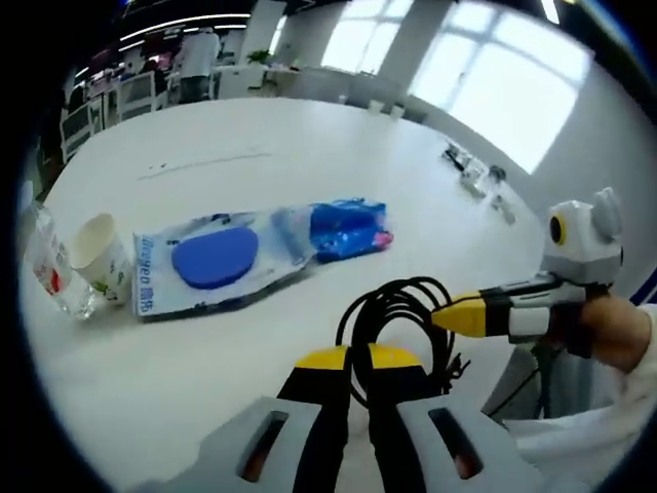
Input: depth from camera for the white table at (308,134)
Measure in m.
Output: 0.531
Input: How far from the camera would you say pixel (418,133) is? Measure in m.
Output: 1.053
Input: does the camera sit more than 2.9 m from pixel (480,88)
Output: No.
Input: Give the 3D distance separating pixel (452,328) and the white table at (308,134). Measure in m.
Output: 0.578
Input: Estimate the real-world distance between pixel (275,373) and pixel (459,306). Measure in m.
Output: 0.167
